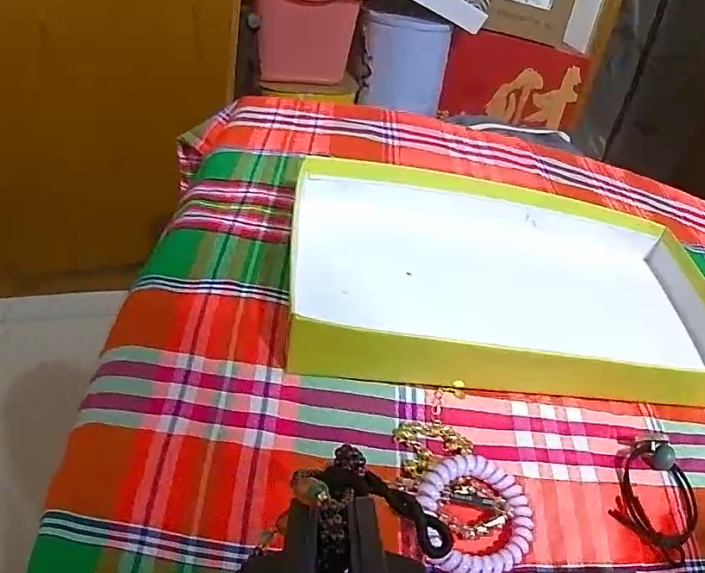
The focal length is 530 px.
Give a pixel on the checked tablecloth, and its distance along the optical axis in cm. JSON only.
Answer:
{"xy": [205, 393], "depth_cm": 21.8}

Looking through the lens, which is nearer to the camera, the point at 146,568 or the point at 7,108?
the point at 146,568

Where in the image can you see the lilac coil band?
(477, 518)

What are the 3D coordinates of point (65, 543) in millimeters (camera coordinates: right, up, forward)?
(-106, -90, 156)

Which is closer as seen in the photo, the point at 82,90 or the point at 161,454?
the point at 161,454

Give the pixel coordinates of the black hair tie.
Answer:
(653, 496)

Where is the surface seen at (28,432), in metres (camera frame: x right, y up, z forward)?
(-0.511, -0.212, 0.696)

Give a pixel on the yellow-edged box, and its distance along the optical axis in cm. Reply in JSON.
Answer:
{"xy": [507, 367], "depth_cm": 23.3}

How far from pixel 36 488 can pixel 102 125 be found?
548mm

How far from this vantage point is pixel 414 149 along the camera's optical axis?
436 mm

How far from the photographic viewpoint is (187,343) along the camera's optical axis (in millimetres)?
237

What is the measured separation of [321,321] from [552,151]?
394 mm

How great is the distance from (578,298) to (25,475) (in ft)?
2.491

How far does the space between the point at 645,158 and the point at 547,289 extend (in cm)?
200.6

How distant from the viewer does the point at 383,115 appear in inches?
18.94

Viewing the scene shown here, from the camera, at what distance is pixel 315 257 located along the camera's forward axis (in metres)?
0.296

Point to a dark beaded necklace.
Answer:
(343, 488)

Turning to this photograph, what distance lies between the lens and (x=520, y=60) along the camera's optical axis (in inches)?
45.31

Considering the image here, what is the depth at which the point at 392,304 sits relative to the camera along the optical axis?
0.277m

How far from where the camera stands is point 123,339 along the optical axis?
0.770 feet

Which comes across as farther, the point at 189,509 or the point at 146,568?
the point at 189,509

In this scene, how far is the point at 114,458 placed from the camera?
0.186m
